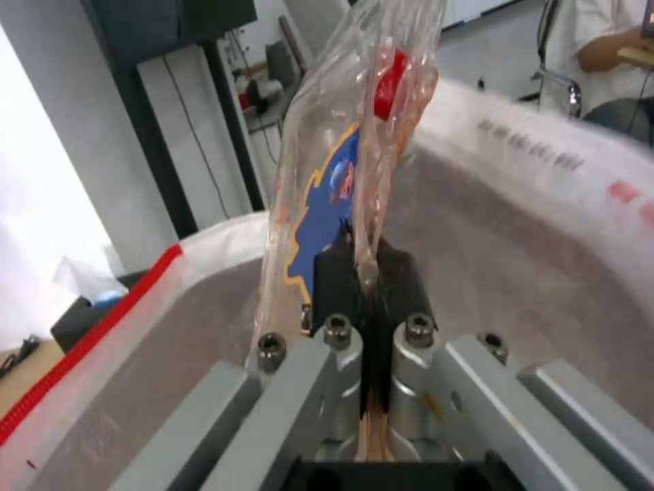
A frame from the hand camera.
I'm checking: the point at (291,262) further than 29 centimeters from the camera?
no

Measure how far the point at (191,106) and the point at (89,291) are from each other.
57.4 centimeters

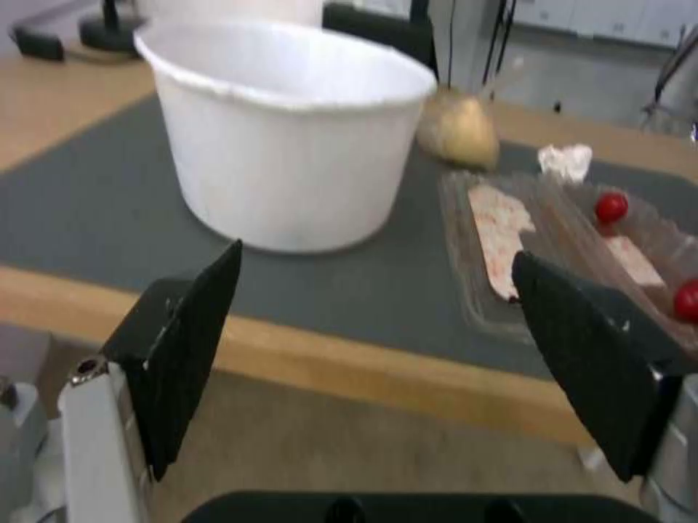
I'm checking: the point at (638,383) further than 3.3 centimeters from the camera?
yes

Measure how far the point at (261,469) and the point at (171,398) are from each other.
103.4 centimeters

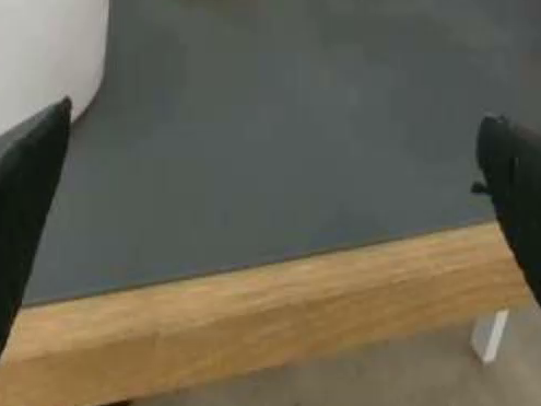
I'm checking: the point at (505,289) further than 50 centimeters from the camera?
no

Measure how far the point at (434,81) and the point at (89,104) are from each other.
19.7 centimeters

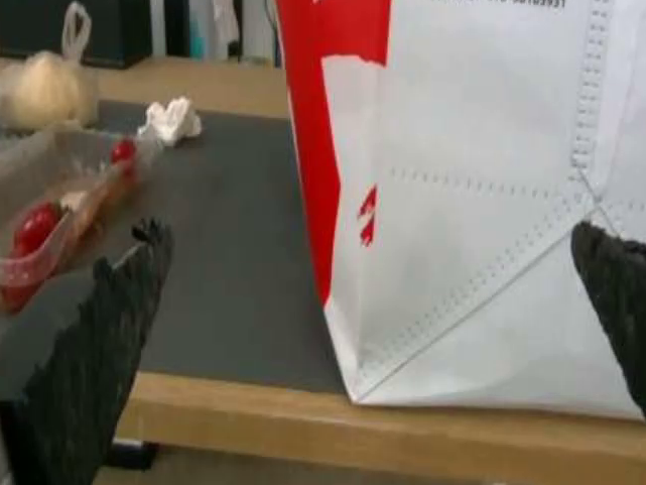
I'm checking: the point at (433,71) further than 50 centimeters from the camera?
no

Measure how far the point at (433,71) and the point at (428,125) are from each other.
1.7 centimeters

